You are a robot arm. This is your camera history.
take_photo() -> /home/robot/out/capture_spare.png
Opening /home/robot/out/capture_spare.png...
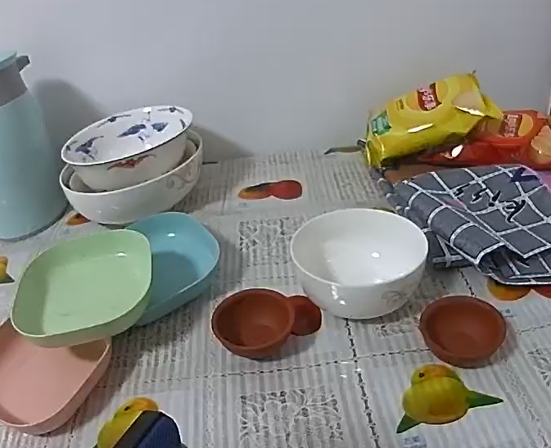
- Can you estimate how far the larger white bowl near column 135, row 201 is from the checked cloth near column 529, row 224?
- Around 44 cm.
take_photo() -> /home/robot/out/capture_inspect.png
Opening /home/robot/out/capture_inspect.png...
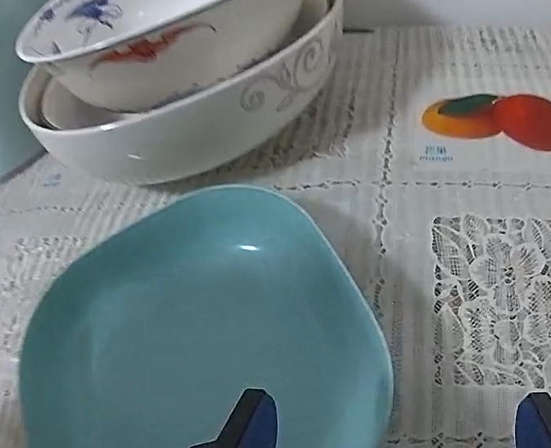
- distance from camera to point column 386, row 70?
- Around 31 cm.
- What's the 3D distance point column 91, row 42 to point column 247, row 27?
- Around 14 cm.
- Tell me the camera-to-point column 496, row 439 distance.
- Around 15 cm.
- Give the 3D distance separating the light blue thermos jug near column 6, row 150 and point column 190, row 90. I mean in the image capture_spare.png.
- Around 27 cm.
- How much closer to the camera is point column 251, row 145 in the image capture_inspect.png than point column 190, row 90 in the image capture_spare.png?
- 47 cm.
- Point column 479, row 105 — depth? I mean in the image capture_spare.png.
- Around 58 cm.
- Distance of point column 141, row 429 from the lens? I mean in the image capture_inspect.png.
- Around 18 cm.
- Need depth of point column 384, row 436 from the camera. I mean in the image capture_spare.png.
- Around 33 cm.
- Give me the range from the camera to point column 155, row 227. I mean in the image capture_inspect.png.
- Around 22 cm.
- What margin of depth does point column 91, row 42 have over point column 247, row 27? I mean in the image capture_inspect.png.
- Around 8 cm.
